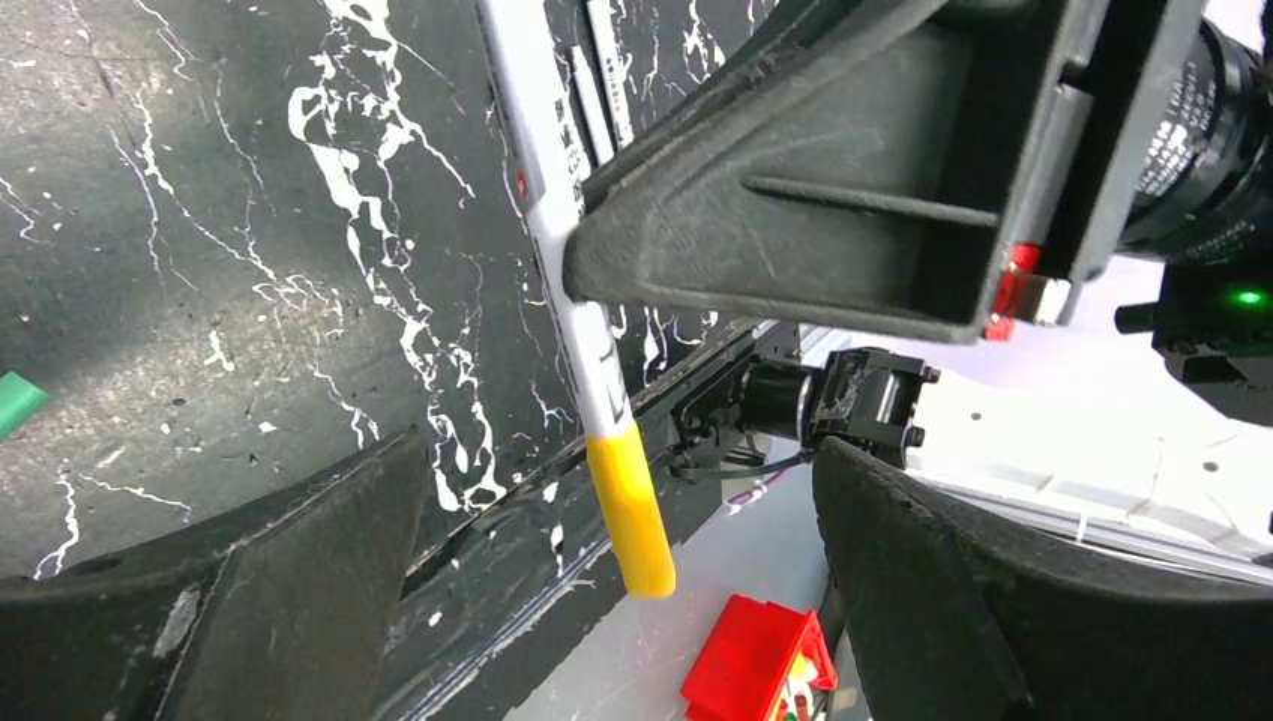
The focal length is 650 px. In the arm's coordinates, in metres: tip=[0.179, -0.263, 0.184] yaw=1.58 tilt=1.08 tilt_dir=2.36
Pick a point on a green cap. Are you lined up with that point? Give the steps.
Green cap: pixel (33, 397)
Spot straight below the gripper: (269, 362)
Error right in the picture ≈ -0.072 m
Error up in the picture ≈ 0.002 m
Picture right, in the arm's axes = (cos(yaw), sin(yaw)) = (cos(1.58), sin(1.58)) = (-0.009, 1.000)
Picture up, in the arm's axes = (-sin(yaw), cos(yaw)) = (-1.000, -0.009)
Move = error right × picture right + error up × picture up = -0.072 × (-0.009, 1.000) + 0.002 × (-1.000, -0.009) = (-0.001, -0.072) m
Target = tip + move = (0.179, -0.263) + (-0.001, -0.072) = (0.178, -0.335) m
Length of the move = √((-0.001)² + (-0.072)²) = 0.072 m
Lined up (within 0.02 m)? 0.072 ≥ 0.02, so no
